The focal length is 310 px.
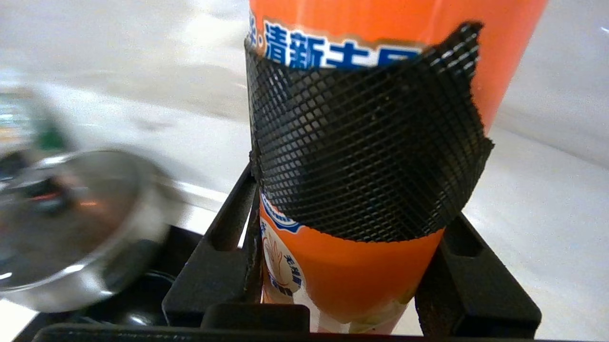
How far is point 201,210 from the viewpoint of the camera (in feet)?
1.981

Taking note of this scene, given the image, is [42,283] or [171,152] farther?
[171,152]

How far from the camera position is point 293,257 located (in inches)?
3.79

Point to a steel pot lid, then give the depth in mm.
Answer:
[72,228], 446 mm

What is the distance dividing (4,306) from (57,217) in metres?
0.159

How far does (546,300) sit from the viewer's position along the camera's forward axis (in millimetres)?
441

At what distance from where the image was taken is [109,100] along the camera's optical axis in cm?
49.6

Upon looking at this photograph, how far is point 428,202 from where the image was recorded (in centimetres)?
8.0

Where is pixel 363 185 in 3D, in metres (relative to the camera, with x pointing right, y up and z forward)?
(0.014, -0.003, 0.075)

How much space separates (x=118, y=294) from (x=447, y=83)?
569 mm

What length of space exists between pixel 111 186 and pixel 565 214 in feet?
2.087

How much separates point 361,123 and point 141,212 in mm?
487

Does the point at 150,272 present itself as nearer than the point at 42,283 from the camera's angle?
No

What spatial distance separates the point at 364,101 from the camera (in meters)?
0.064

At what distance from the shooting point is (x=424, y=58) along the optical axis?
2.35 inches

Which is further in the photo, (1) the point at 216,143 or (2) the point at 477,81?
(1) the point at 216,143

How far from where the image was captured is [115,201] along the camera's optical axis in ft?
1.576

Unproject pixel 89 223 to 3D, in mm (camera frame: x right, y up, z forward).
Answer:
(-322, -72, 454)

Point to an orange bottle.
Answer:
(361, 266)
